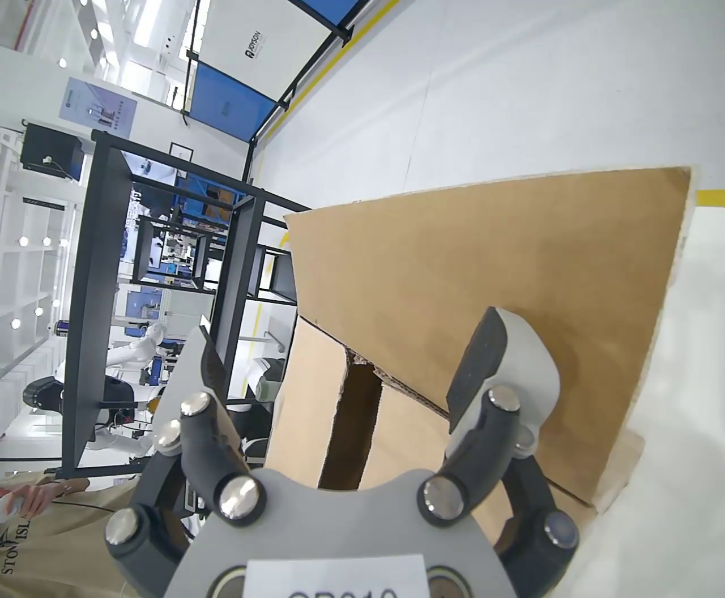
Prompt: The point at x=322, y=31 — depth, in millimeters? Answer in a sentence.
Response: In camera coordinates, the point at x=322, y=31 has a depth of 2231 millimetres.

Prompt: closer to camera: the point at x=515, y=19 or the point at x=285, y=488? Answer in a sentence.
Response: Of the point at x=285, y=488 and the point at x=515, y=19, the one nearer the lens is the point at x=285, y=488.

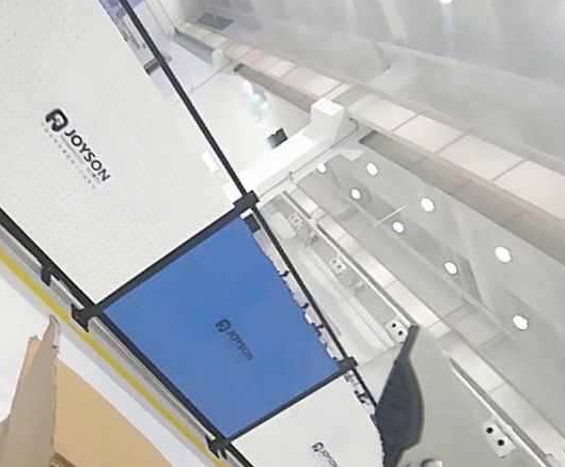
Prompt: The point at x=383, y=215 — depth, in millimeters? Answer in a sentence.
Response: In camera coordinates, the point at x=383, y=215 has a depth of 10556 millimetres.

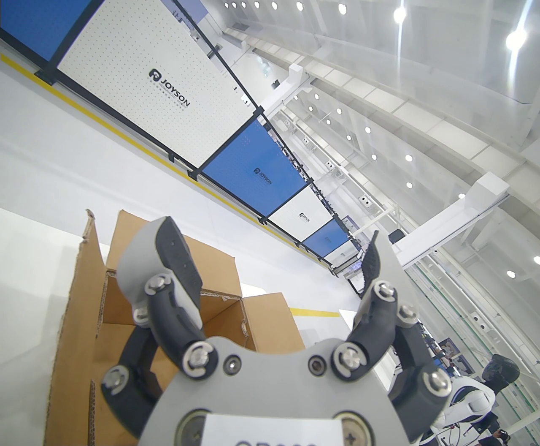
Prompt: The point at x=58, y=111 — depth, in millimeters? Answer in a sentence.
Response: In camera coordinates, the point at x=58, y=111 has a depth of 1347 millimetres.

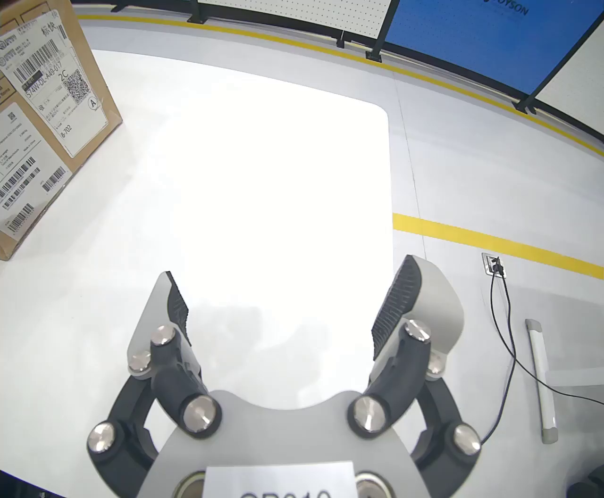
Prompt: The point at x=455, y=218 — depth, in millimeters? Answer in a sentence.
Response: In camera coordinates, the point at x=455, y=218 has a depth of 1175 millimetres.

